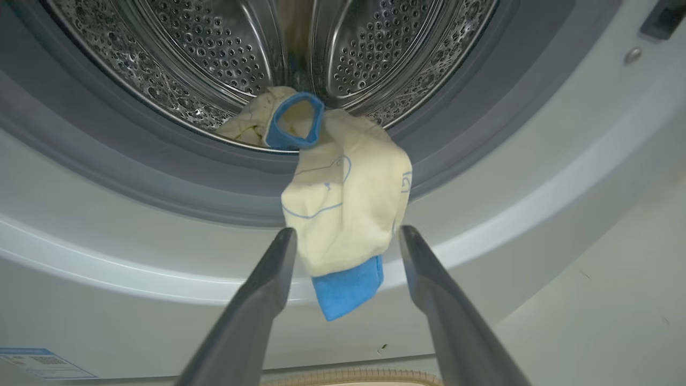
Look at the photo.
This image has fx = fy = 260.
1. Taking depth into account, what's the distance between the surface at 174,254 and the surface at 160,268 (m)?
0.016 m
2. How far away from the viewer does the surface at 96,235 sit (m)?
0.156 m
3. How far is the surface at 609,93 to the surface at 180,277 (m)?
0.307 m
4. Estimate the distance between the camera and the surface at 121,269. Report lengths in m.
0.175 m
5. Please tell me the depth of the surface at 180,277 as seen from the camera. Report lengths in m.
0.191 m
